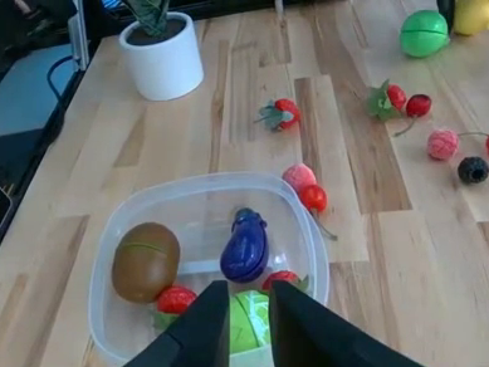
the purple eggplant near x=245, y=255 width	31 millimetres
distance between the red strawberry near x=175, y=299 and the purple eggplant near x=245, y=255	61 millimetres
